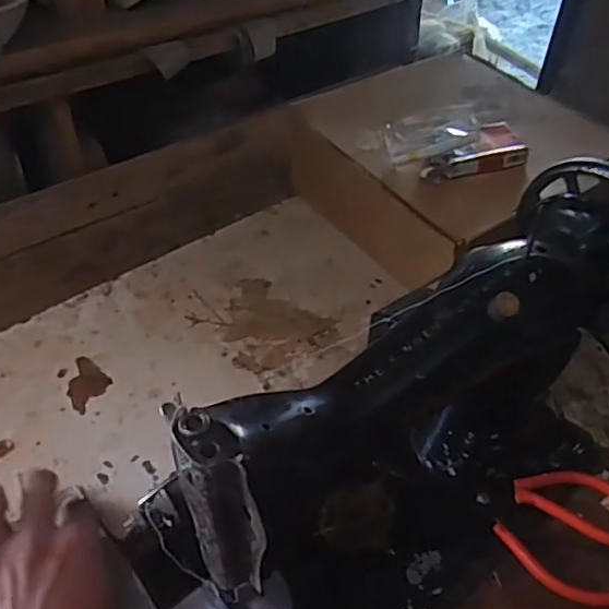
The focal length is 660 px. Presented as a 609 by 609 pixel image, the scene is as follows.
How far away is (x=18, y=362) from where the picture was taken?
584mm

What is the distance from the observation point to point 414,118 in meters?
0.634

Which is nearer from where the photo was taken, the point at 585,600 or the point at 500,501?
the point at 585,600

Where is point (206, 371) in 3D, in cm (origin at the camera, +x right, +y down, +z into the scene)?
(-8.2, 5.8, 57.4)

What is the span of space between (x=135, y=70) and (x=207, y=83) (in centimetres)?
59.4

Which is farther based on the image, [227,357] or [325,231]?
[325,231]

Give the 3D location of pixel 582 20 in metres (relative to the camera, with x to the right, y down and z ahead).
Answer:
(0.391, -0.398, 0.899)

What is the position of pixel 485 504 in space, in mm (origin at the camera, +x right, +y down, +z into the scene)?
(135, 149, 471)

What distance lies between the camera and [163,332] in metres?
0.604

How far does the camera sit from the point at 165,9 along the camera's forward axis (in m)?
0.729

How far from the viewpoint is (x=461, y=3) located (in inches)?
51.11

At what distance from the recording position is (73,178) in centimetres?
73.8

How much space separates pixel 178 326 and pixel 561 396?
1.134 feet

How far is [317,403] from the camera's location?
34.1 cm

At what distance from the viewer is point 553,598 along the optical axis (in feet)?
1.388

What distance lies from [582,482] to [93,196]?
580 mm

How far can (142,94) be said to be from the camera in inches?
48.89

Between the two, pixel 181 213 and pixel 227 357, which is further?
pixel 181 213

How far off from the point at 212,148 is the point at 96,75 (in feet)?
0.579

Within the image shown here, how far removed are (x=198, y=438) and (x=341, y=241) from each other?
16.60 inches

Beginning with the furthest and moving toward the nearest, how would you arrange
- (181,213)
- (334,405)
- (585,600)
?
(181,213)
(585,600)
(334,405)

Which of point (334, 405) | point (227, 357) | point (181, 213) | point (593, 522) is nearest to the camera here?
point (334, 405)

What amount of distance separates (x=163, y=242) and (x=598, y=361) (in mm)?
527
